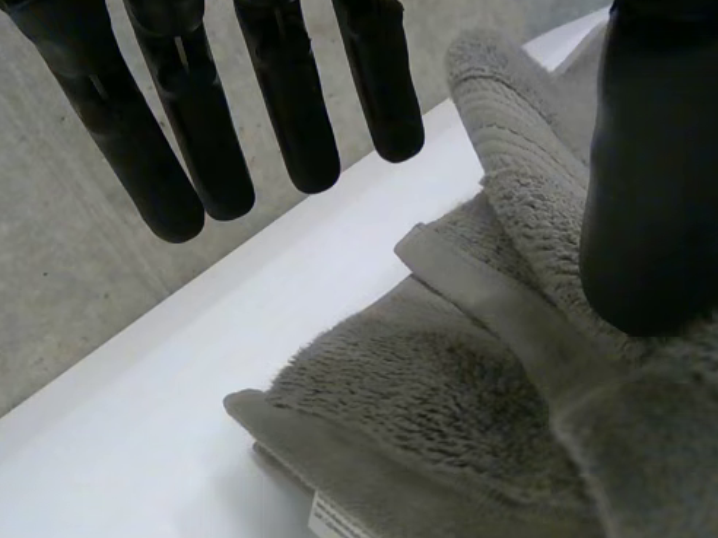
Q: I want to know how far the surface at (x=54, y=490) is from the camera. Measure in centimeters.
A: Maybe 31.0 cm.
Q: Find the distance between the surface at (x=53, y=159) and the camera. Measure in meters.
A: I'd estimate 0.548 m.
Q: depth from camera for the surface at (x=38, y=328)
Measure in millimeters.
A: It's about 547 mm away.
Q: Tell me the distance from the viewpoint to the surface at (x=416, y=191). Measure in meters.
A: Somewhere near 0.443 m.
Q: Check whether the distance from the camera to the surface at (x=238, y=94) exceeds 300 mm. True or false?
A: true
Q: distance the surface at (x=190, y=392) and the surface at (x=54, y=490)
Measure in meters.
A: Around 0.087 m, point to point.
